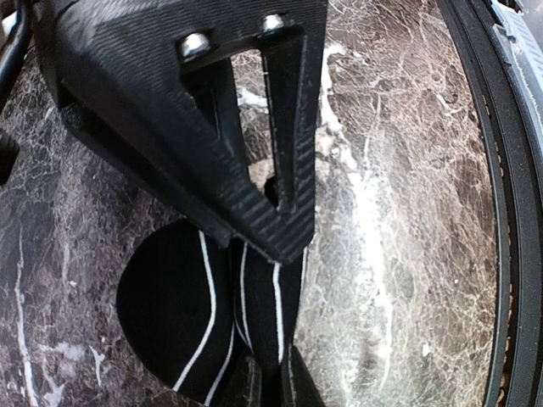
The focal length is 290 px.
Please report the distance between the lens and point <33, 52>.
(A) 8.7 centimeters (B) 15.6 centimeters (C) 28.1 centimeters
(B) 15.6 centimeters
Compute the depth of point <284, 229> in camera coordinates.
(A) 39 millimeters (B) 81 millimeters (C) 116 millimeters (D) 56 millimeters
(B) 81 millimeters
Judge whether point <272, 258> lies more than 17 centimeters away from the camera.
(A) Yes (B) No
(B) No
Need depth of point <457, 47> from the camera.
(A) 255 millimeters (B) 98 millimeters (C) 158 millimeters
(C) 158 millimeters
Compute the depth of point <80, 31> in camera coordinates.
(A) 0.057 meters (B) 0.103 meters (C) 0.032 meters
(C) 0.032 meters
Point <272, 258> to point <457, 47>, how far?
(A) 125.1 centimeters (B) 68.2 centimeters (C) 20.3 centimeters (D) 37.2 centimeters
(C) 20.3 centimeters
